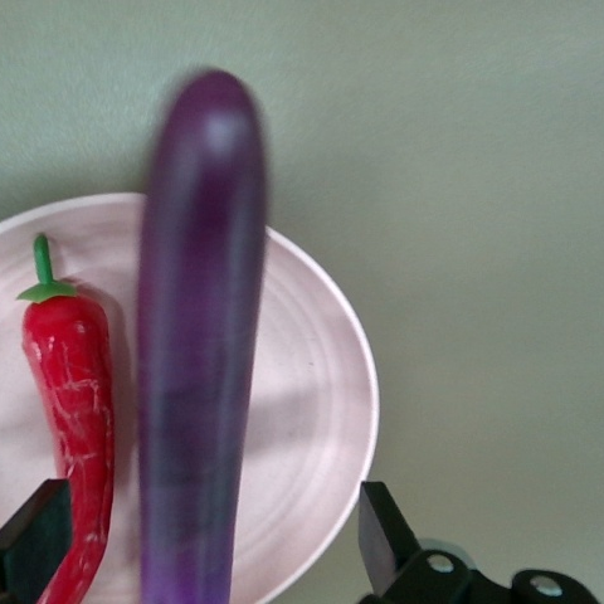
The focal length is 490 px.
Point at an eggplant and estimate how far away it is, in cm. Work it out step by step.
Position in the image: (200, 341)
Opposite edges: (137, 335), (254, 340)
Apparent size = sqrt((254 - 137)^2 + (340 - 335)^2) = 117 px
Actual size ≈ 4.5 cm
Distance from the camera = focal length * actual size / apparent size = 490 * 4.5 / 117 = 18.8 cm
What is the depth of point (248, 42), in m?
0.185
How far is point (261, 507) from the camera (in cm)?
22.9
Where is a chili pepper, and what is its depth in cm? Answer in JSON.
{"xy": [74, 403], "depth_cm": 17.4}
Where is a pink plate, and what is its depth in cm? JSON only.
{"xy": [308, 327], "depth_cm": 20.4}
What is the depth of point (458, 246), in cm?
23.2
